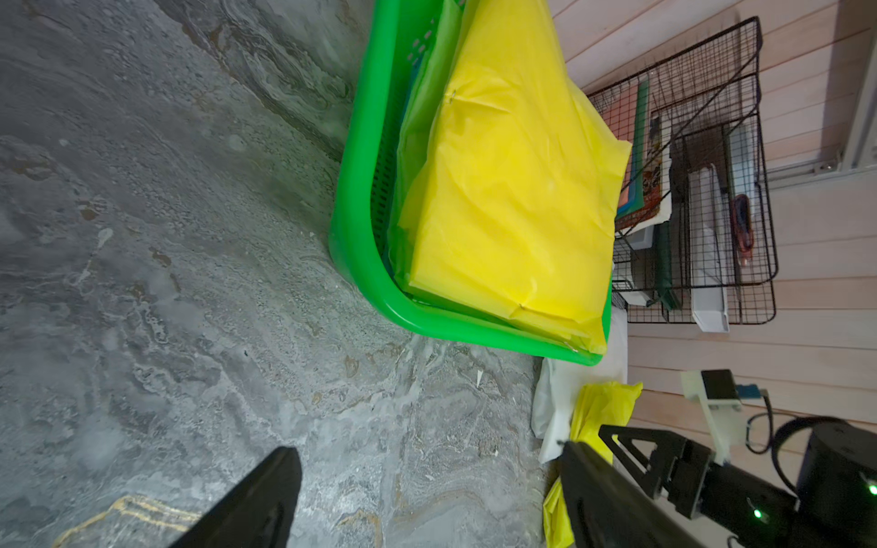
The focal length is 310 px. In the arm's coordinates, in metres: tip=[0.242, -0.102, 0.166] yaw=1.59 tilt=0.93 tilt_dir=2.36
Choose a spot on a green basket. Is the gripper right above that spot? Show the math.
Green basket: pixel (361, 265)
Where the gripper would land: (273, 379)
Error right in the picture ≈ 0.007 m
Error up in the picture ≈ 0.062 m
Picture right, in the arm's axes = (cos(yaw), sin(yaw)) = (cos(1.59), sin(1.59)) = (-0.019, 1.000)
Picture up, in the arm's axes = (-sin(yaw), cos(yaw)) = (-1.000, -0.019)
Move = error right · picture right + error up · picture up = 0.007 · (-0.019, 1.000) + 0.062 · (-1.000, -0.019) = (-0.062, 0.006) m
Goal = tip + move = (0.242, -0.102) + (-0.062, 0.006) = (0.180, -0.096) m
Length of the move = √((-0.062)² + 0.006²) = 0.062 m
Lined up (within 0.02 m)? 0.062 ≥ 0.02, so no
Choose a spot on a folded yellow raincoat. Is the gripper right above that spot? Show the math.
Folded yellow raincoat: pixel (513, 199)
Where the gripper would land: (273, 379)
Error right in the picture ≈ 0.138 m
Error up in the picture ≈ 0.125 m
Picture right, in the arm's axes = (cos(yaw), sin(yaw)) = (cos(1.59), sin(1.59)) = (-0.019, 1.000)
Picture up, in the arm's axes = (-sin(yaw), cos(yaw)) = (-1.000, -0.019)
Move = error right · picture right + error up · picture up = 0.138 · (-0.019, 1.000) + 0.125 · (-1.000, -0.019) = (-0.128, 0.136) m
Goal = tip + move = (0.242, -0.102) + (-0.128, 0.136) = (0.114, 0.034) m
Length of the move = √((-0.128)² + 0.136²) = 0.187 m
Lined up (within 0.02 m)? 0.187 ≥ 0.02, so no
